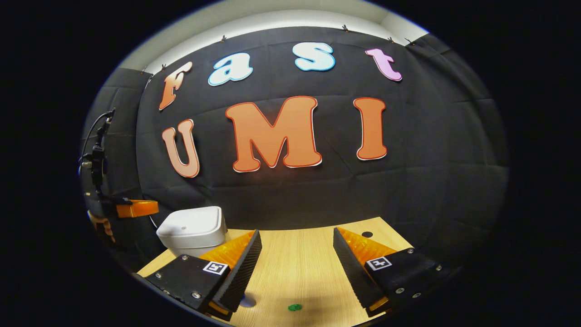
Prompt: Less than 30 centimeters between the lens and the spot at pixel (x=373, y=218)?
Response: No

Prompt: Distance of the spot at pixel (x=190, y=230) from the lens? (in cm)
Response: It's about 29 centimeters away.

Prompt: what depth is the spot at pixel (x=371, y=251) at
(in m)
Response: Its depth is about 0.09 meters.

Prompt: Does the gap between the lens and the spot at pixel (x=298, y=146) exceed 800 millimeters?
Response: No

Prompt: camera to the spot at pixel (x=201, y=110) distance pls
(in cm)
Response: The camera is 53 centimeters from the spot at pixel (x=201, y=110).

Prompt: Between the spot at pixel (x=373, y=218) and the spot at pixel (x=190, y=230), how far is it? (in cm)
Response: Roughly 79 centimeters in a straight line.

